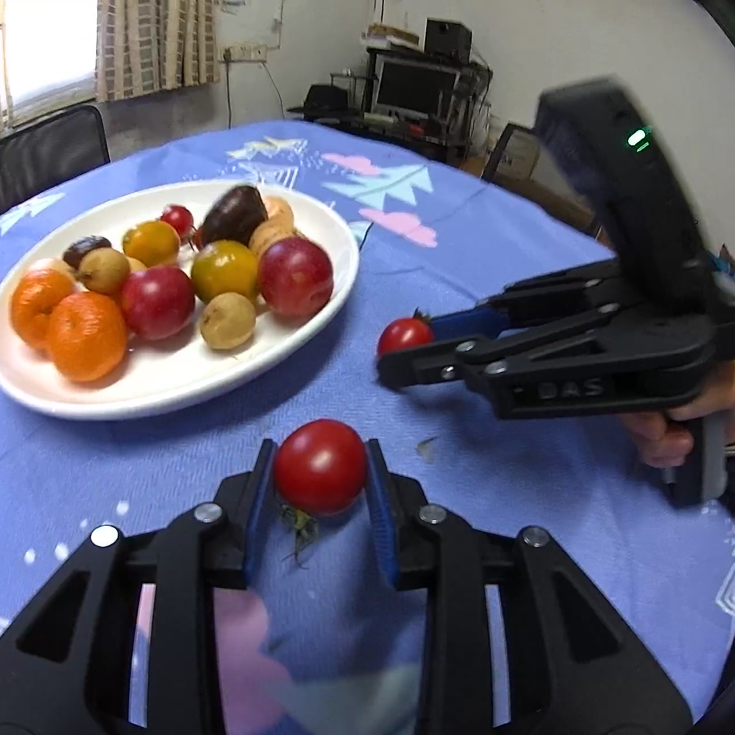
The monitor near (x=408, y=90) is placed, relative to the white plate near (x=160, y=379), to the right in this shot.
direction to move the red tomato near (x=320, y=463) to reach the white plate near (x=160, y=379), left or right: left
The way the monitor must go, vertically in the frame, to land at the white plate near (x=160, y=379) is down.
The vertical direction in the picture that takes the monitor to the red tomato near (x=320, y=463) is down.
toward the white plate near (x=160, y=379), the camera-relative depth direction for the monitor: closer
